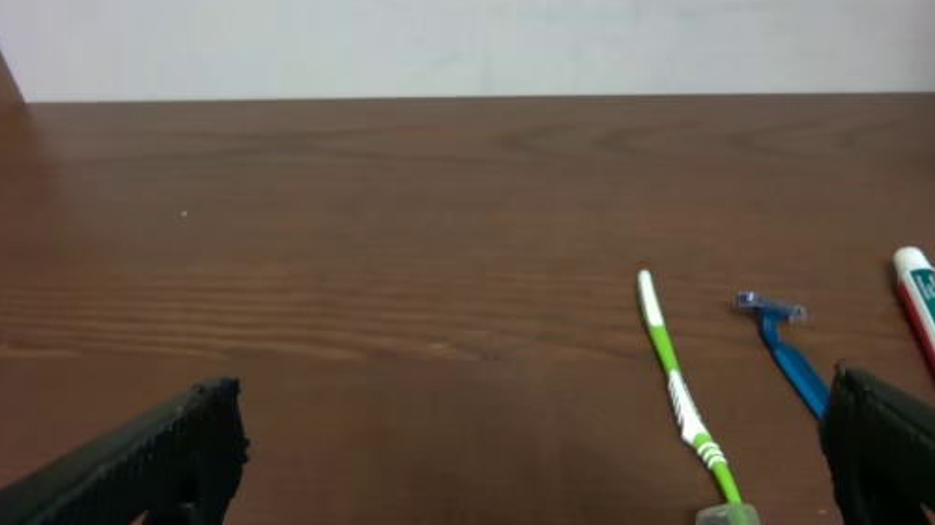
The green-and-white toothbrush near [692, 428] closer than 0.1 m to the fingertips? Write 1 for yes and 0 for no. 0
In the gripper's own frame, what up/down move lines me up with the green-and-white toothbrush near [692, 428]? 0.144 m down
